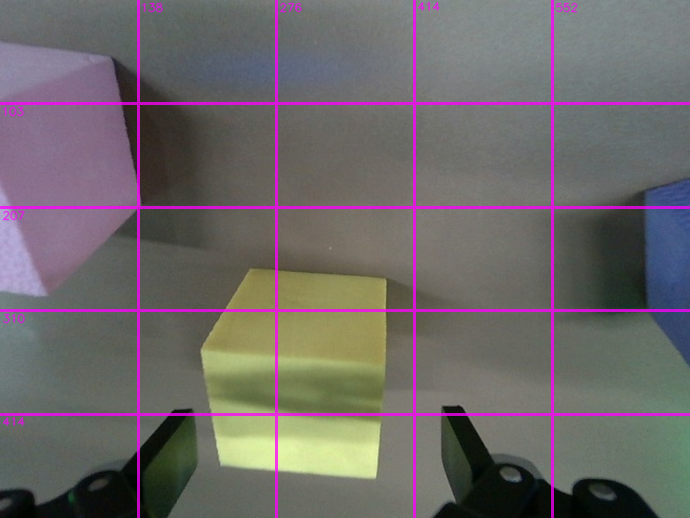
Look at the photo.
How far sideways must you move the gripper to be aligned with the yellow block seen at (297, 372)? left: 6 mm
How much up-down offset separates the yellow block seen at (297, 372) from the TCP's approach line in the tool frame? up: 25 mm
